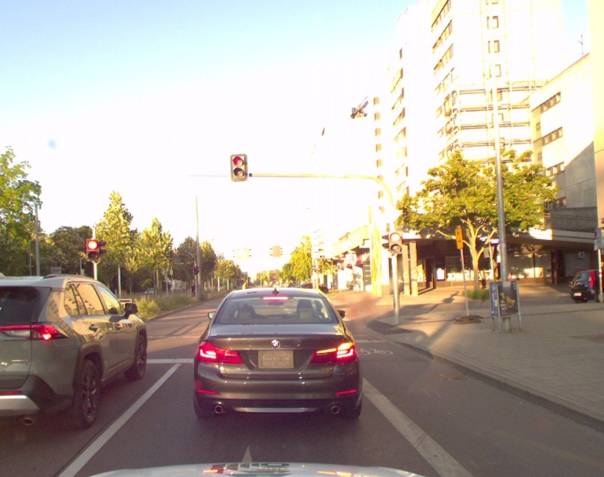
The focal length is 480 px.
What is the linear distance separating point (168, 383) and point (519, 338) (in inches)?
306

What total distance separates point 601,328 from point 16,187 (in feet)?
248

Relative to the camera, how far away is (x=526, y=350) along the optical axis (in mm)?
9366

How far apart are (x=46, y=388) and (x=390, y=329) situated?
1204 cm

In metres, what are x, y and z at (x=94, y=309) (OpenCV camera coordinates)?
(-2.56, 0.86, 5.57)

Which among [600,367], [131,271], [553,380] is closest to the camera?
[553,380]

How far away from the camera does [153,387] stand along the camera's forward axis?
21.9 ft

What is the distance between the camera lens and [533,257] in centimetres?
5045

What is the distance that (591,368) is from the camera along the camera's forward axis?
743cm

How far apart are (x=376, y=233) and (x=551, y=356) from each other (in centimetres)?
3562

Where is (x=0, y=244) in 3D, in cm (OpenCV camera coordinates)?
(-2262, 42, 3353)

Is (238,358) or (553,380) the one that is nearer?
(238,358)

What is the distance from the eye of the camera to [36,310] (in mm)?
4188

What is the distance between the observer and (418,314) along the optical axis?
20884 mm

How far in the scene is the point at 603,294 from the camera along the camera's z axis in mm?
21918

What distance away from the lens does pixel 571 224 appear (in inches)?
1724

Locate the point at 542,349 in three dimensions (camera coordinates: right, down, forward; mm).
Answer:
(4332, 2049, 9360)

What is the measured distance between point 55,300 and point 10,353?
0.71 meters

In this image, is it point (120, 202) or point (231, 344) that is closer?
point (231, 344)

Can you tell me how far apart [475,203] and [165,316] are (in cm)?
2046

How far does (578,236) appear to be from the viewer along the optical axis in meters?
38.9

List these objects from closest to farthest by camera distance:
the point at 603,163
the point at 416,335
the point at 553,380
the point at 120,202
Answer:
the point at 553,380, the point at 416,335, the point at 603,163, the point at 120,202

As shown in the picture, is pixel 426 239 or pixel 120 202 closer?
pixel 120 202
